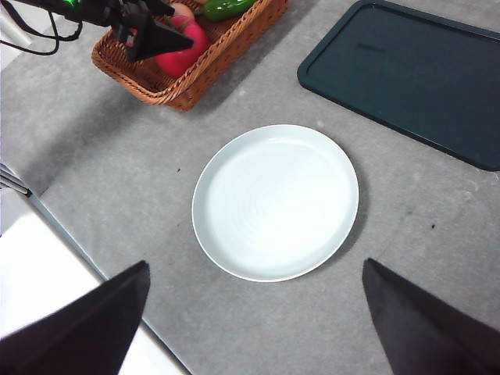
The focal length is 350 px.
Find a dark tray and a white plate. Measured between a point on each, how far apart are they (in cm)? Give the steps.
Dark tray: at (422, 77), depth: about 40.9 cm
White plate: at (275, 201), depth: about 39.5 cm
Gap across the image: about 22.3 cm
Depth gap = 40.9 - 39.5 = 1.4 cm
Total distance = sqrt(gap across the image^2 + depth gap^2) = sqrt(22.3^2 + 1.4^2) = 22.3 cm
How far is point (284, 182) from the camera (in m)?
0.40
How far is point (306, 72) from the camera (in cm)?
46.0
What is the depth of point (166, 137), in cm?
48.9
